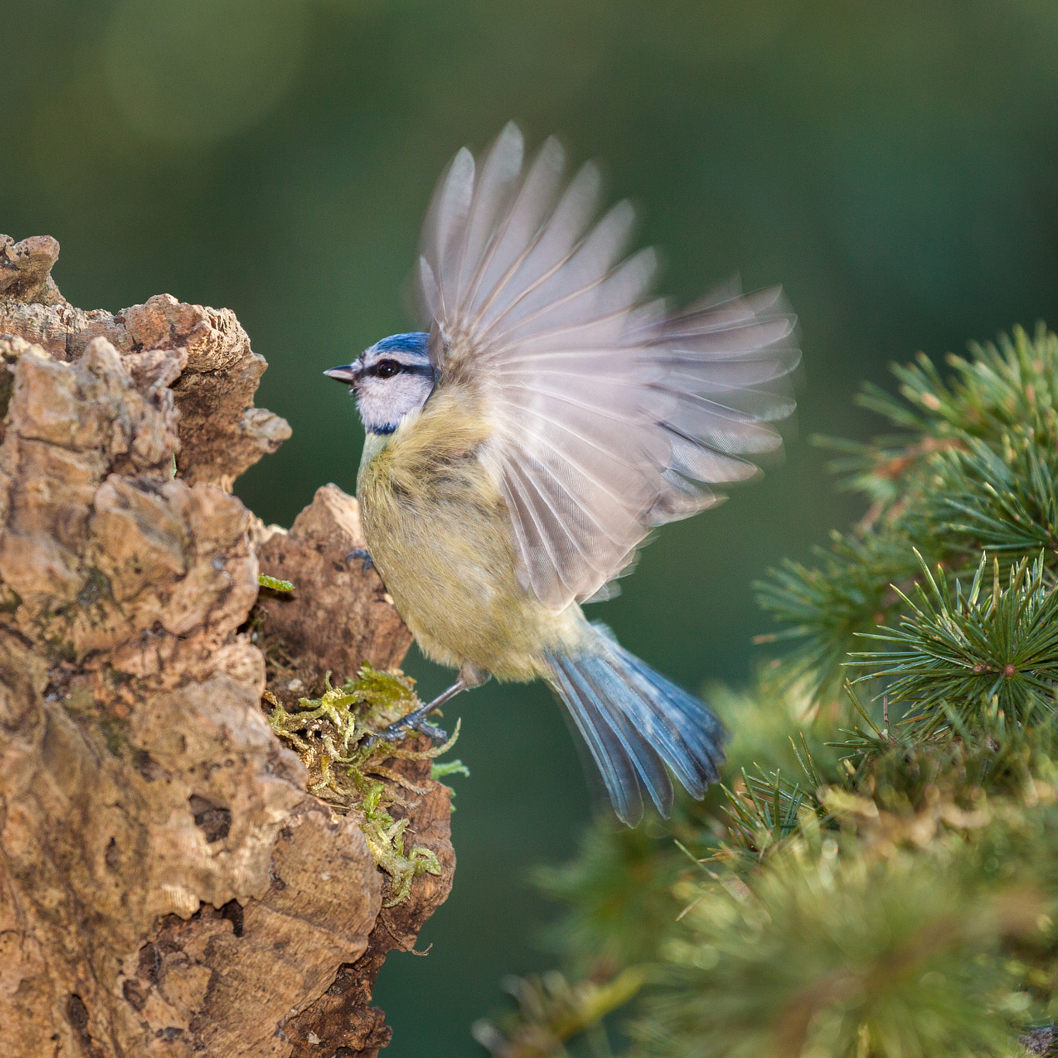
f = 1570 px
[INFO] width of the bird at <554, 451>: 0.085 meters
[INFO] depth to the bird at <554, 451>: 0.317 meters
